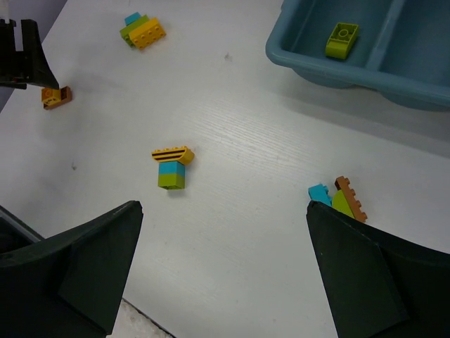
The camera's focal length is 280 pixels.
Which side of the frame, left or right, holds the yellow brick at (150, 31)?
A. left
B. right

A.

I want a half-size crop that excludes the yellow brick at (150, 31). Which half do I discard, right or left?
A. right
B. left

B.

